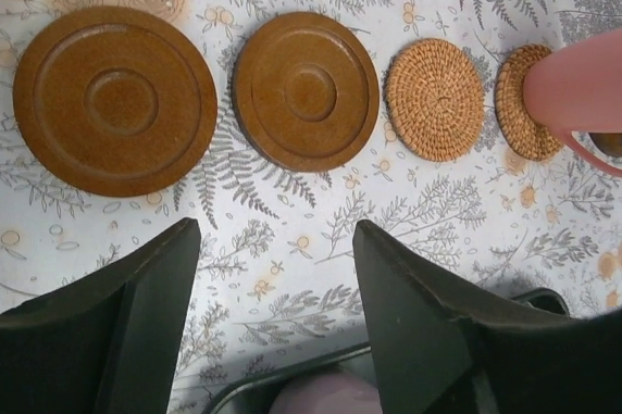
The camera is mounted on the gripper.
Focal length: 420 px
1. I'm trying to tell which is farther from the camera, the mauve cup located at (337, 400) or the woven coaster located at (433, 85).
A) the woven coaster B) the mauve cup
A
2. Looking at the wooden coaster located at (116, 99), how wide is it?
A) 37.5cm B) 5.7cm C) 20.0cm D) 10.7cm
D
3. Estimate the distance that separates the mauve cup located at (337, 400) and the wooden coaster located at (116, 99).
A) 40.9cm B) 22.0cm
B
